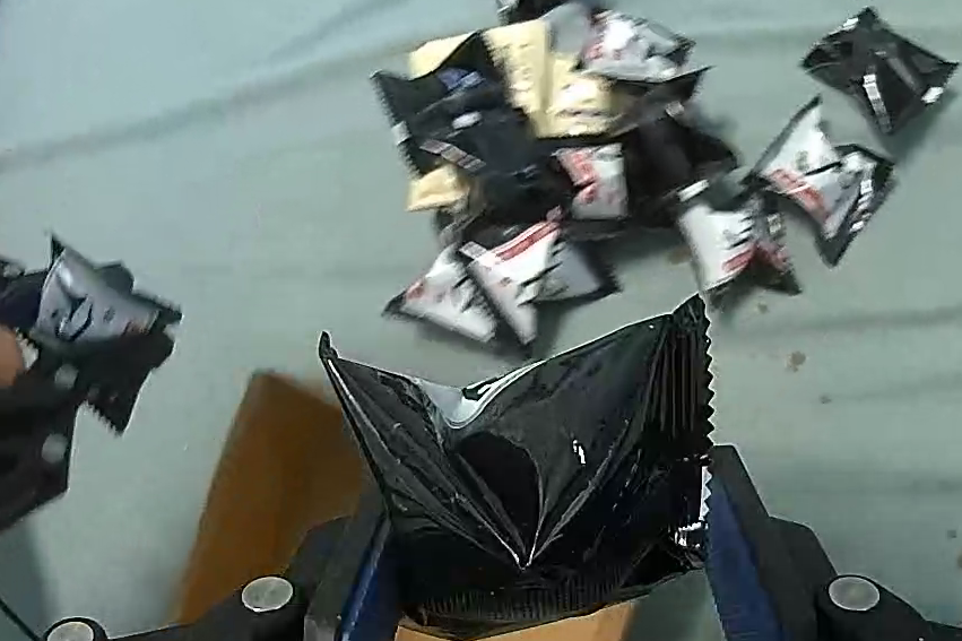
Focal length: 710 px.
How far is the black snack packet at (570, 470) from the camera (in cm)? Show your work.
Actual size ≈ 4.9 cm
Edges: (375, 490), (708, 456)
Size in the image = √((708 - 375)² + (490 - 456)²) = 335 px
Distance from the camera = focal length · actual size / size in the image = 710 · 4.9 / 335 = 10.4 cm
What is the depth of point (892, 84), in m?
0.28
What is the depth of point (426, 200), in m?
0.32
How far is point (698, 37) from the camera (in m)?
0.32
